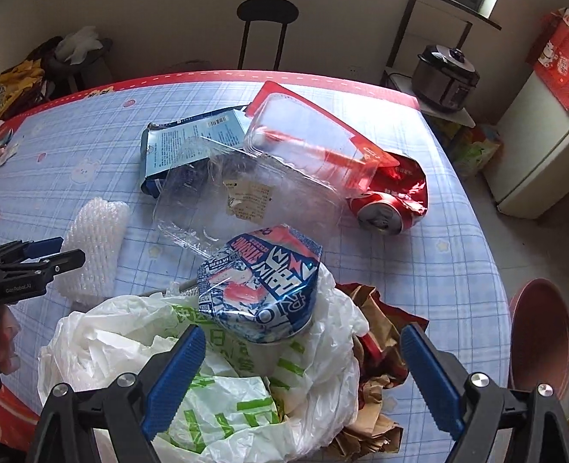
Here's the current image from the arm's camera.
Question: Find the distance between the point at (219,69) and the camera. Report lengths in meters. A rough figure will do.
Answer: about 1.14 m

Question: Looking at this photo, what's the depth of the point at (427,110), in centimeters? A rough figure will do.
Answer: about 93 cm

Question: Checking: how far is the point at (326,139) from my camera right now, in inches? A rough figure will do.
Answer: about 9 in

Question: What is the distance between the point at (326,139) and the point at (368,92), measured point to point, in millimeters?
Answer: about 287 mm

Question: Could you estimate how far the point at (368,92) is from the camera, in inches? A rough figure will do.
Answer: about 17 in

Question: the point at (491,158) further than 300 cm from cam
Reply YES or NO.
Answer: NO

